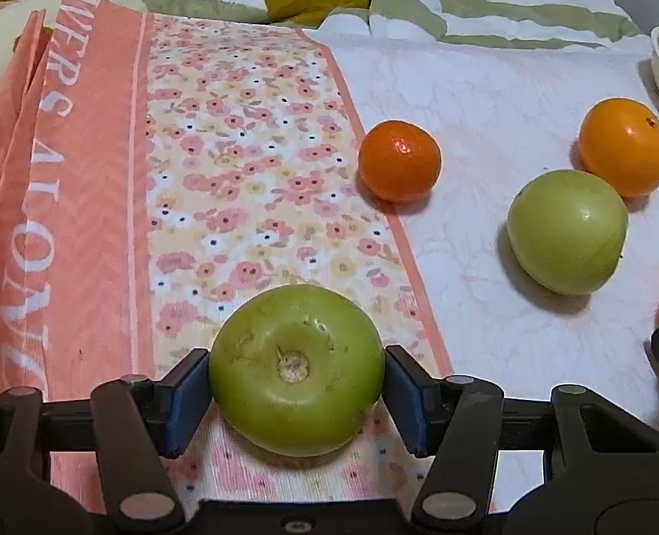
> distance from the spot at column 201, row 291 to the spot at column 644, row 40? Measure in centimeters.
roughly 96.2 cm
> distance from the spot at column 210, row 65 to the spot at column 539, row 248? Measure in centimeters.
roughly 19.8 cm
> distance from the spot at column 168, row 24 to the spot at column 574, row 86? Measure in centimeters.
roughly 28.9 cm
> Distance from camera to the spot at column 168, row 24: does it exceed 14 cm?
Yep
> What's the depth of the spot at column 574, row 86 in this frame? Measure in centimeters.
Around 31.9 cm.
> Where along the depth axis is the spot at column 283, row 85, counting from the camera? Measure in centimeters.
About 26.3 cm.
